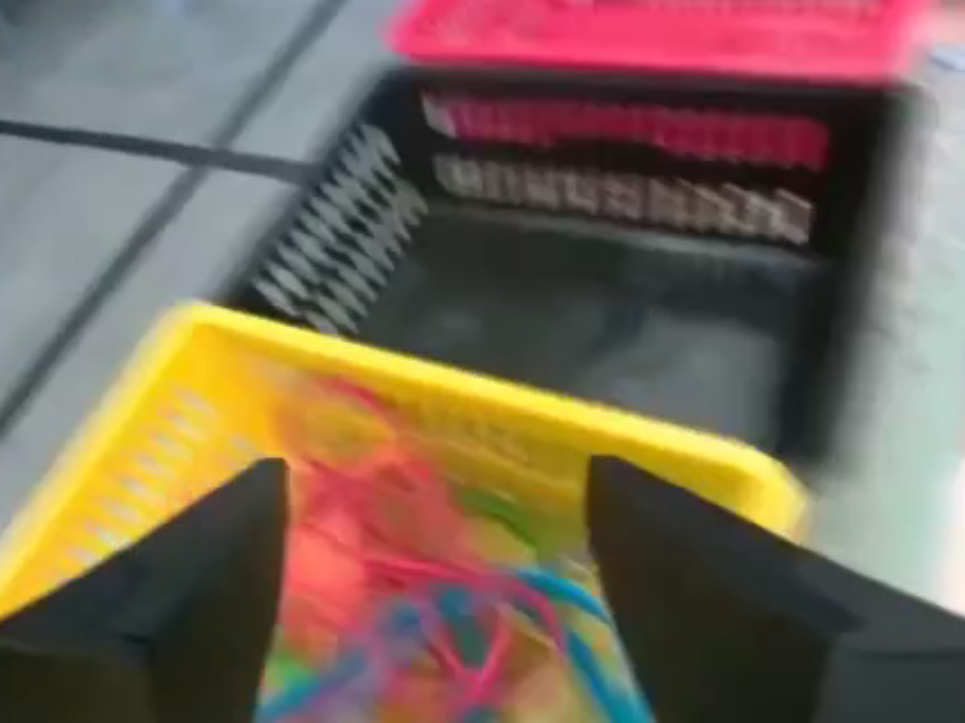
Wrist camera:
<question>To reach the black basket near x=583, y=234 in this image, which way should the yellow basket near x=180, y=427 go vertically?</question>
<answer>Up</answer>
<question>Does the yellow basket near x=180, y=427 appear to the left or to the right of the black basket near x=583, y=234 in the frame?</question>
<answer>Left</answer>
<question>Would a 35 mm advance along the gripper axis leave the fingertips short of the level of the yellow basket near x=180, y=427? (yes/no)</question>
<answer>Yes</answer>
